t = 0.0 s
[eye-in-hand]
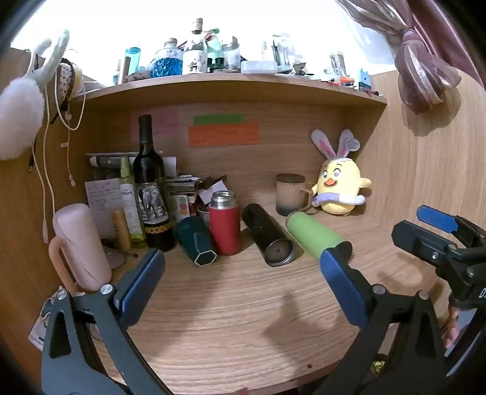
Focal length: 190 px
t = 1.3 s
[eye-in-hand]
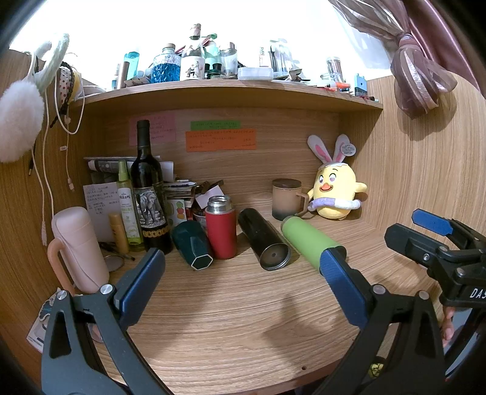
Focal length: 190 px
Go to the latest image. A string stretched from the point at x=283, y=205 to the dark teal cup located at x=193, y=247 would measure 303 mm.
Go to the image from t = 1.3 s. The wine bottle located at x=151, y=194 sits 340 mm from the camera.
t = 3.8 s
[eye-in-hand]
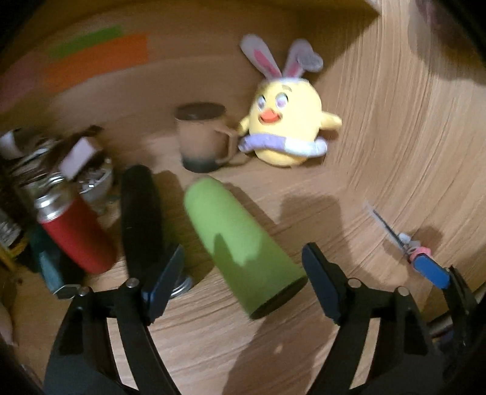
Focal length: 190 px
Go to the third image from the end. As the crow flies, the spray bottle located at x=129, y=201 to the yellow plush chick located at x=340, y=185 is 549 mm.
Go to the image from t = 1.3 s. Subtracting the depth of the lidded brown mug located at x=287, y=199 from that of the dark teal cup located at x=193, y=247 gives -193 mm.
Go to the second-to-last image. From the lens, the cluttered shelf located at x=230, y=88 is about 307 mm away.
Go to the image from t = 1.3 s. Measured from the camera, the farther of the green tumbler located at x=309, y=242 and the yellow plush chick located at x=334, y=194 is the yellow plush chick.
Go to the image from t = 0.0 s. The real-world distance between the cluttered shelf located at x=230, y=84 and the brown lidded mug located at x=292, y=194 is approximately 339 mm.
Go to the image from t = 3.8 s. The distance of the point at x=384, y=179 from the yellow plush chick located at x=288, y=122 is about 200 mm.
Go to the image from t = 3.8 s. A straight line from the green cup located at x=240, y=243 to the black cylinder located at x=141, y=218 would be 109 mm long.
